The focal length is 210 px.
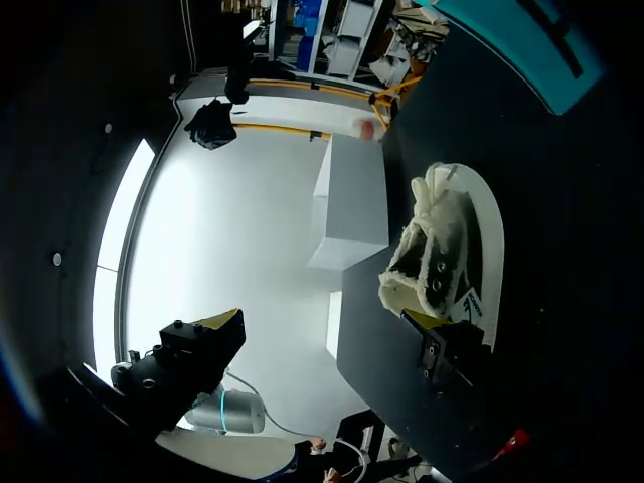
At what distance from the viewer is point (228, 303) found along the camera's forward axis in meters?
1.477

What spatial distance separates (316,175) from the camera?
1.794m

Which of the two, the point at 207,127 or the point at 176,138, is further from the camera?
the point at 176,138

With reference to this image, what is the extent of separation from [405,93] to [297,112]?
111.4 cm

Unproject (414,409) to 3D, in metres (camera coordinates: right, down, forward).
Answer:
(0.142, 0.267, 0.230)

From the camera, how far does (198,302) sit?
143.5cm

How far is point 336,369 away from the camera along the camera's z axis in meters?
1.486

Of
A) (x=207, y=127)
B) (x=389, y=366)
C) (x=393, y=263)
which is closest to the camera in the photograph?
(x=393, y=263)

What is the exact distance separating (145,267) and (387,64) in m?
3.074

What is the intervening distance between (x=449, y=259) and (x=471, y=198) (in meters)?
0.068

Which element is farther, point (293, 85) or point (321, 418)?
point (293, 85)

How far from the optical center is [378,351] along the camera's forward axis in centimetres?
40.4

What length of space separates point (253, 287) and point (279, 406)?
1047mm

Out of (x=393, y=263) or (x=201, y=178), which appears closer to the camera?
(x=393, y=263)

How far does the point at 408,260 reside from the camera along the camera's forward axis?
186 millimetres

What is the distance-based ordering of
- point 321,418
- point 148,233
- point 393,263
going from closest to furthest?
point 393,263, point 321,418, point 148,233

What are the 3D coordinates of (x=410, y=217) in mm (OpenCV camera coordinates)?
(159, -39, 367)

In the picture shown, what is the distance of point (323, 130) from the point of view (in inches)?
84.83

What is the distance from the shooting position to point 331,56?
57.03 inches

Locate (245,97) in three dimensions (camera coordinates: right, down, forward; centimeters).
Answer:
(-71.0, -128.8, 152.5)

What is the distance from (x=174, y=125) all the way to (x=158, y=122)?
23.0cm

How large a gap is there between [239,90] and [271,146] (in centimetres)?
64.4

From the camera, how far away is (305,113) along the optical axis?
75.85 inches
